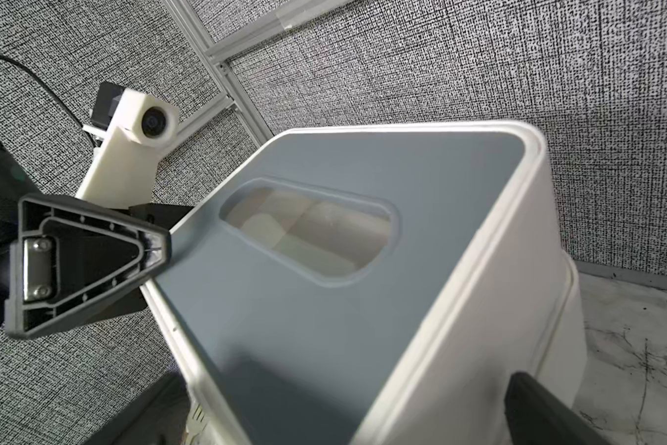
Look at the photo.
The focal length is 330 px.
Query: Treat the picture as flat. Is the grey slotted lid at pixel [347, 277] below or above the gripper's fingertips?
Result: above
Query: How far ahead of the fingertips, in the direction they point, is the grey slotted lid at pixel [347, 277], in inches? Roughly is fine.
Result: 1
